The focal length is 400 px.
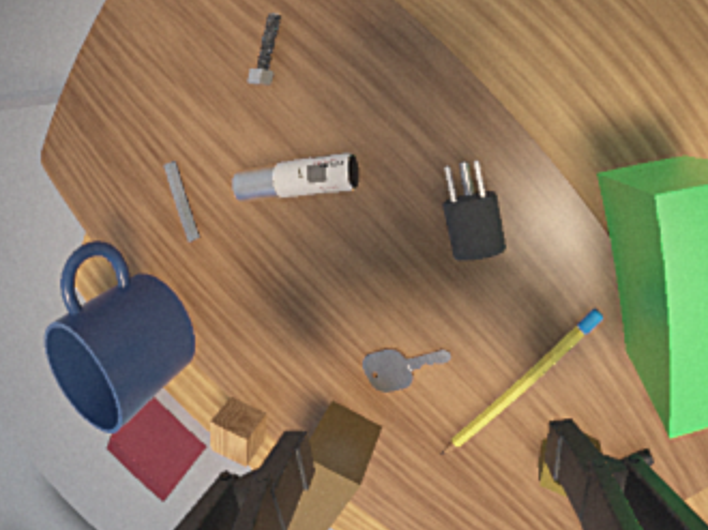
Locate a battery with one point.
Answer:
[297,179]

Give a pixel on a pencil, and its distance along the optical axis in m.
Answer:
[526,378], 0.199 m

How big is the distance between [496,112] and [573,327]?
0.386 feet

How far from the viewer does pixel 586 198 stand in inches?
6.72

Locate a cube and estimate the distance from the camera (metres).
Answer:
(237, 432), 0.253 metres

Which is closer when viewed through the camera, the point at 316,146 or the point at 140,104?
the point at 316,146

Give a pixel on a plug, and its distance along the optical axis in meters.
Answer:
[473,219], 0.164 meters

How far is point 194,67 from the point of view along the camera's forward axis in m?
0.213

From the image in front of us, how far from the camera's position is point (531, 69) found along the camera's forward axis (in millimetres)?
162

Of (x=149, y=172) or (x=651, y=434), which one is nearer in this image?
(x=651, y=434)

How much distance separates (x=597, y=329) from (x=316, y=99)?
7.50 inches

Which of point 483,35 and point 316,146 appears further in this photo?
point 316,146

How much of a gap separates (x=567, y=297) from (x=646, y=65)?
12.7 centimetres

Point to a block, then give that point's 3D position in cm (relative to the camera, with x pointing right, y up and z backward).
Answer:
(335, 470), at (-1.3, -11.3, -20.4)

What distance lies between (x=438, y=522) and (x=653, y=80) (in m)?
0.329

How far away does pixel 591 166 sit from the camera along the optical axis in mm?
166

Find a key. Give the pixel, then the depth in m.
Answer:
(397,367), 0.226 m

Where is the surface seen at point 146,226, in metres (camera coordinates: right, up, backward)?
(-0.145, 0.030, -0.259)

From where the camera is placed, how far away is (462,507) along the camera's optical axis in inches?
9.94

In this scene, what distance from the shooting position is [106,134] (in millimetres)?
249

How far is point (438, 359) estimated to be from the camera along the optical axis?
0.711 feet

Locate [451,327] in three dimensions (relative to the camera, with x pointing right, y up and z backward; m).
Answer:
(0.053, -0.033, -0.211)

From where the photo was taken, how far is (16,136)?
1483mm
